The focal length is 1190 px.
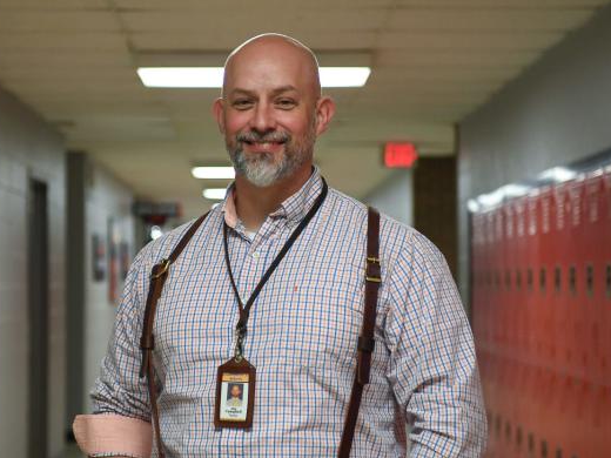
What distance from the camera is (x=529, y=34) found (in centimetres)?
515

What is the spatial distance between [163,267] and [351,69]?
4.04 meters

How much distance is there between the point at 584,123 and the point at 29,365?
4.36 metres

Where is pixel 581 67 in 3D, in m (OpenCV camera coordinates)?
(1.16, -0.68, 5.07)

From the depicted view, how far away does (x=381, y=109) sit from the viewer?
24.1 feet

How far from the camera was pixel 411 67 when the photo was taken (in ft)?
19.5

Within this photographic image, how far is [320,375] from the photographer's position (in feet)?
5.47

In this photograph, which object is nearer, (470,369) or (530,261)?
(470,369)

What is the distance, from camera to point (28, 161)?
7.19 metres

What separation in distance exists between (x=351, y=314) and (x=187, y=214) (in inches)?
657

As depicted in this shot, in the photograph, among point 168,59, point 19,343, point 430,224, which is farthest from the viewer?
point 430,224

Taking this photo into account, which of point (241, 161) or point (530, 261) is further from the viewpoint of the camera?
point (530, 261)

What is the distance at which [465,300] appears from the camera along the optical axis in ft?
26.5

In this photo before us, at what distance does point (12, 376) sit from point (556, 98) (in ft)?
11.3

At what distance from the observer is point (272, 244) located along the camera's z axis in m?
1.80

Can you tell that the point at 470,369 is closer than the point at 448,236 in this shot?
Yes

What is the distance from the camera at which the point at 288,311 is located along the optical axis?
1.70 meters

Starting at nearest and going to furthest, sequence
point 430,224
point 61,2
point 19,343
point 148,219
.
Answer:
point 61,2 → point 19,343 → point 430,224 → point 148,219

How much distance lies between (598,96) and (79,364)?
19.6 ft

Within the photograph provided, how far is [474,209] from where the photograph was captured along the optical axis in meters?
7.50

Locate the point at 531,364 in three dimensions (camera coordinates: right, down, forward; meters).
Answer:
(1.11, 0.67, 5.87)

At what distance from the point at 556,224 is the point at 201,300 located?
3778 millimetres

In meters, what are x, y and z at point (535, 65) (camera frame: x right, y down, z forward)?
(1.13, -0.80, 5.88)
